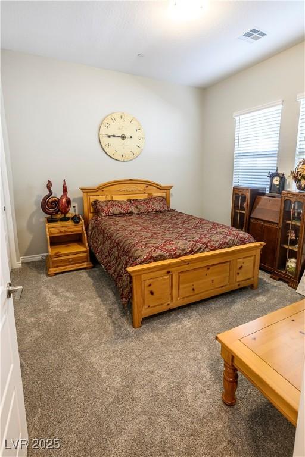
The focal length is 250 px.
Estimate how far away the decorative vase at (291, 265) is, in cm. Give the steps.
Edges: (292, 257), (291, 274)
Actual span ~ 19.4 cm
Span in the image = sqrt((292 - 291)**2 + (274 - 257)**2) = 17 px
Distance = focal length * actual span / span in the image = 250 * 19.4 / 17 = 285.3 cm
